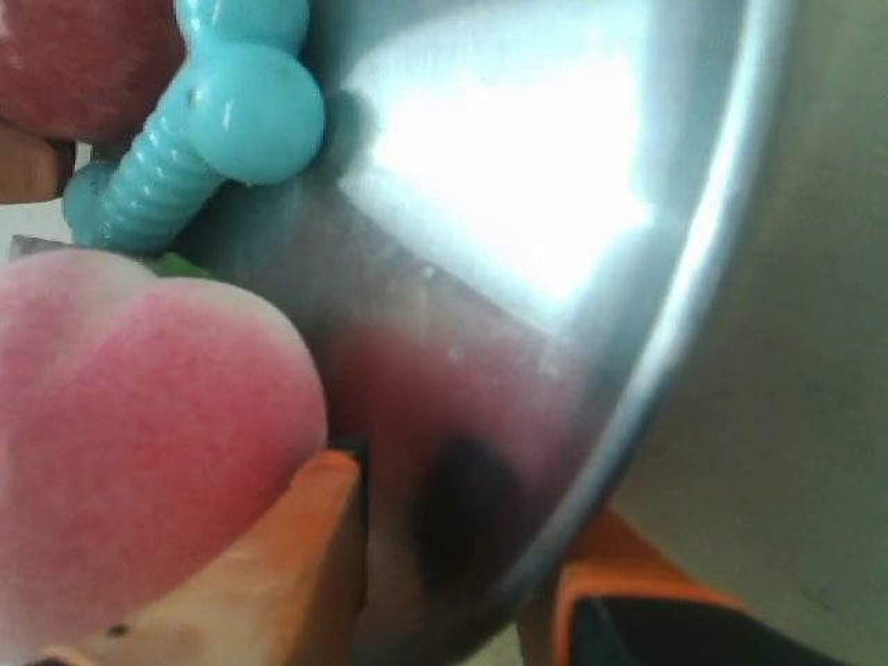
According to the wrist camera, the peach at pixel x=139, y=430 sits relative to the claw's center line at 2.0 centimeters up.
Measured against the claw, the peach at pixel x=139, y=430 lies left.
